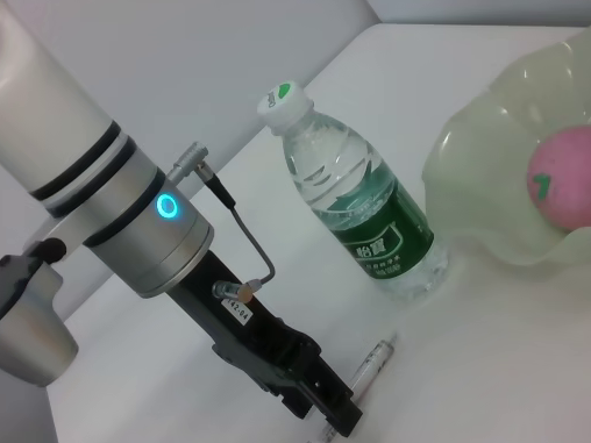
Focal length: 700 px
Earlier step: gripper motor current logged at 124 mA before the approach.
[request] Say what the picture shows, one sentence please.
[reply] A robot gripper is over a white surface with a pen, a clear bottle with a green label, and a pale green bowl holding a round pink object.
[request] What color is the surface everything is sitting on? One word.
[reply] White
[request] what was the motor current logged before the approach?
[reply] The logged motor current was 124 mA.
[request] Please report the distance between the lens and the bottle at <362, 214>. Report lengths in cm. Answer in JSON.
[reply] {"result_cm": 45.9}
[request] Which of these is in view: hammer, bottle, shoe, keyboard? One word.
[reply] Bottle
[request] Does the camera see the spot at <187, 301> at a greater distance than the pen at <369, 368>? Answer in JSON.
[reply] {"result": false}
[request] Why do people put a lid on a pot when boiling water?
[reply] A lid traps heat so the water boils faster.
